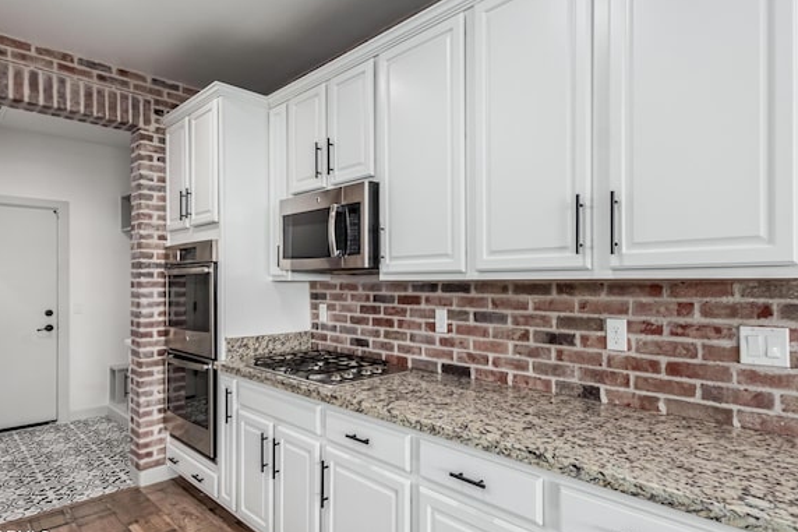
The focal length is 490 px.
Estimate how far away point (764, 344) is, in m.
1.466
